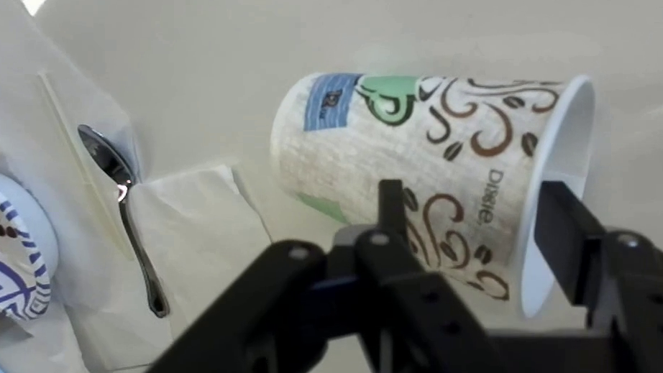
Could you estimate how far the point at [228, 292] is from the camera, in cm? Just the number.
11
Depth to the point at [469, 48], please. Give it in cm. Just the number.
22
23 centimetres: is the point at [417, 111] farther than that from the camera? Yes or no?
no
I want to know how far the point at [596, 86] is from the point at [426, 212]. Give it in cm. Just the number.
10
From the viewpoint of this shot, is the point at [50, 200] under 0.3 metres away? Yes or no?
no
